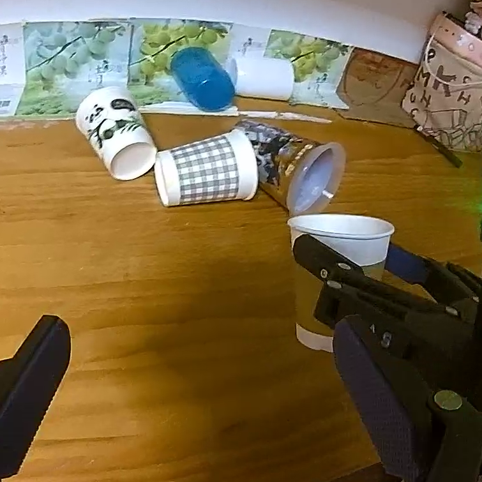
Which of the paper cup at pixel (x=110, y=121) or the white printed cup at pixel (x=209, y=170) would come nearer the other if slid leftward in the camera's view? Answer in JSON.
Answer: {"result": "the white printed cup"}
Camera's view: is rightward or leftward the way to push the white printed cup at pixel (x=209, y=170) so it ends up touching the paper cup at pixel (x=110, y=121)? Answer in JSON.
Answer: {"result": "leftward"}
